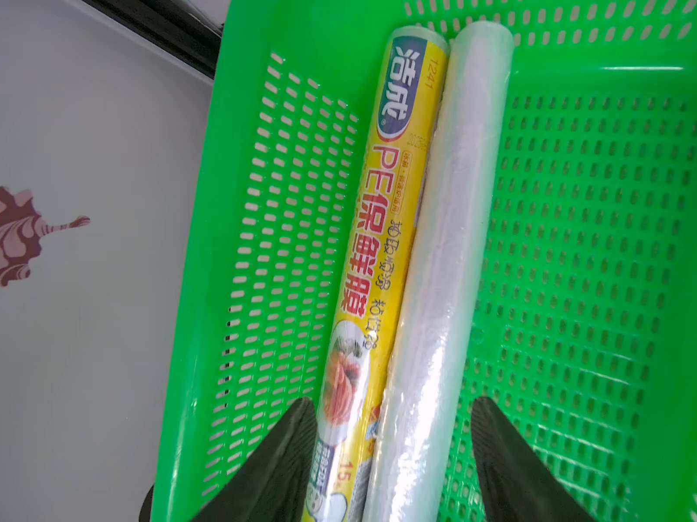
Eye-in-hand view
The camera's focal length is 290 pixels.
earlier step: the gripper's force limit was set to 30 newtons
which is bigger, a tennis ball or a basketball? a basketball
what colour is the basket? the basket is bright green.
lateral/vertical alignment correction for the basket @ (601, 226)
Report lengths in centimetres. Right 11.3 centimeters / up 2.9 centimeters
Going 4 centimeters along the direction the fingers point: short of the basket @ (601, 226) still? Yes
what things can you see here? there's a plastic basket with holes, a printed yellow tube, a shiny whitish roll, two dark gripper fingers and a grey surface with a dark red pattern on it.
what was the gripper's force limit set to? 30 newtons
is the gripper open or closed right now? the gripper is open, with its two fingers apart.
